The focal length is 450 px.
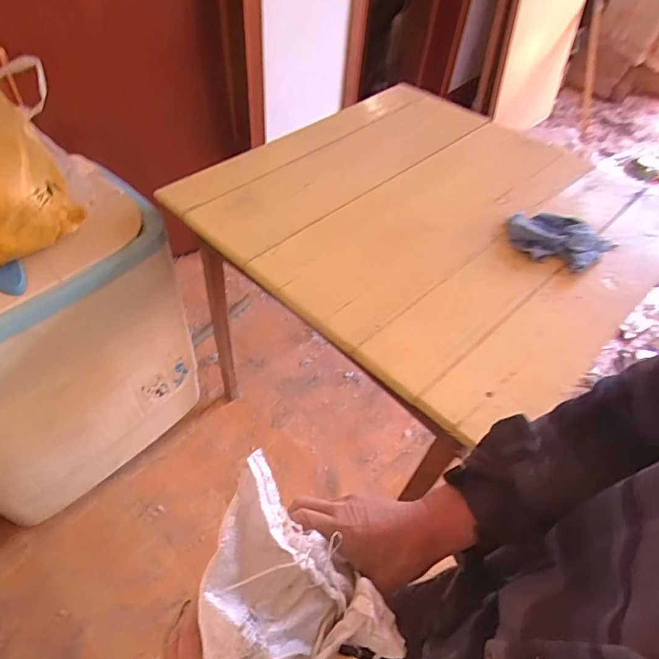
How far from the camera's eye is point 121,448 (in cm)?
132.4

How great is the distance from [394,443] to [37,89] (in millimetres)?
1349

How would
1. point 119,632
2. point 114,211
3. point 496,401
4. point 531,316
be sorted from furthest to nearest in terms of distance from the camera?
point 119,632 > point 114,211 > point 531,316 > point 496,401

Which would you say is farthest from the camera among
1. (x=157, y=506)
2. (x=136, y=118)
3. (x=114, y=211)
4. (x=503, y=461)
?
(x=136, y=118)

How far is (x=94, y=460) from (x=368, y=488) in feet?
2.734

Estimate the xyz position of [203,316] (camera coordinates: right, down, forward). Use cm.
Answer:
(-52.0, -4.9, 179.9)

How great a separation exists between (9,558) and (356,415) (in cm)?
113.3

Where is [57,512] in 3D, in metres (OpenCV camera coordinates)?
(-0.778, 0.523, 1.200)

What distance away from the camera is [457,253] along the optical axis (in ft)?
3.473

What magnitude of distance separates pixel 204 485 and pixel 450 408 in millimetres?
979

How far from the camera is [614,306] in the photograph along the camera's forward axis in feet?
2.892

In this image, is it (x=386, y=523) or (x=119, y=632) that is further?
(x=119, y=632)

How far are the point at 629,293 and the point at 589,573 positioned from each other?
2.527 ft

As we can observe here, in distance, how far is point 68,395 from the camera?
3.394 feet

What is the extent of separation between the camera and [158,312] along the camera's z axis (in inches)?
44.73

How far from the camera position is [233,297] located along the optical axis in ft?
5.931

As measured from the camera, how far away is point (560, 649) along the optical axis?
26.5 centimetres

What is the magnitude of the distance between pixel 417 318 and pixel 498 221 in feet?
1.281

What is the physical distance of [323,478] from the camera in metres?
1.429

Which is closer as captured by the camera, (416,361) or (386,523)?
(386,523)

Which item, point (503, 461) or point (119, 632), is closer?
point (503, 461)

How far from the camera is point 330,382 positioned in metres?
1.692

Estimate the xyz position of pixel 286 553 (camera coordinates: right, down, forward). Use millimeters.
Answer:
(-37, 189, 370)
